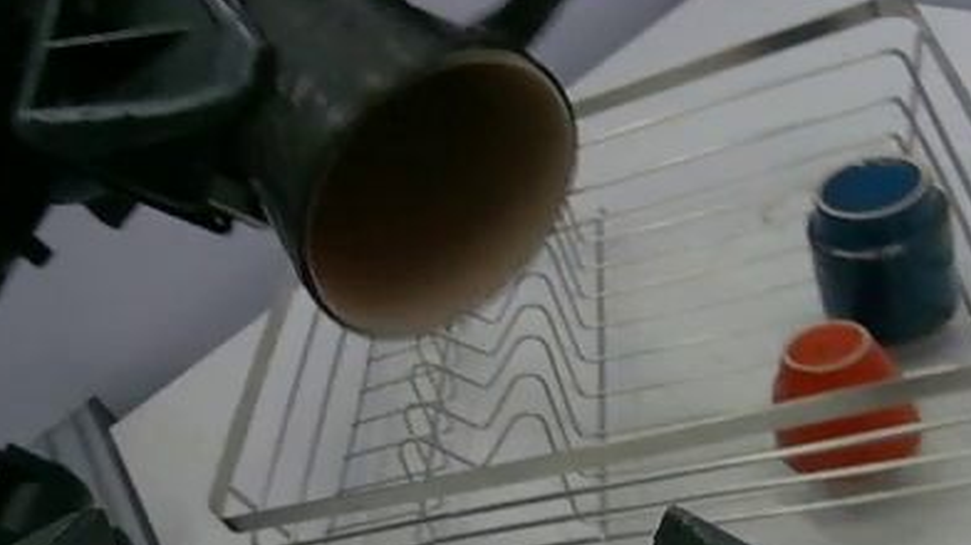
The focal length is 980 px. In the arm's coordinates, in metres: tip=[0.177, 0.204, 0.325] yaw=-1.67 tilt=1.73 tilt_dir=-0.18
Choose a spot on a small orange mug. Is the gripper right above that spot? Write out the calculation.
Small orange mug: at (831, 357)
Where the gripper would land: below the picture
Error right in the picture ≈ 0.106 m
Error up in the picture ≈ 0.232 m
Picture right, in the arm's axes = (cos(yaw), sin(yaw)) = (cos(-1.67), sin(-1.67)) = (-0.099, -0.995)
Picture up, in the arm's axes = (-sin(yaw), cos(yaw)) = (0.995, -0.099)
Move = error right * picture right + error up * picture up = 0.106 * (-0.099, -0.995) + 0.232 * (0.995, -0.099) = (0.220, -0.128) m
Goal = tip + move = (0.177, 0.204) + (0.220, -0.128) = (0.397, 0.076) m
Length of the move = sqrt(0.220^2 + (-0.128)^2) = 0.255 m
Lined up (within 0.02 m)? 0.255 >= 0.02, so no
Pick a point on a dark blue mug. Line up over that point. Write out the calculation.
Dark blue mug: at (880, 239)
Where the gripper would land: below the picture
Error right in the picture ≈ 0.148 m
Error up in the picture ≈ 0.285 m
Picture right, in the arm's axes = (cos(yaw), sin(yaw)) = (cos(-1.67), sin(-1.67)) = (-0.099, -0.995)
Picture up, in the arm's axes = (-sin(yaw), cos(yaw)) = (0.995, -0.099)
Move = error right * picture right + error up * picture up = 0.148 * (-0.099, -0.995) + 0.285 * (0.995, -0.099) = (0.269, -0.175) m
Goal = tip + move = (0.177, 0.204) + (0.269, -0.175) = (0.446, 0.029) m
Length of the move = sqrt(0.269^2 + (-0.175)^2) = 0.321 m
Lined up already (within 0.02 m)? 0.321 >= 0.02, so no
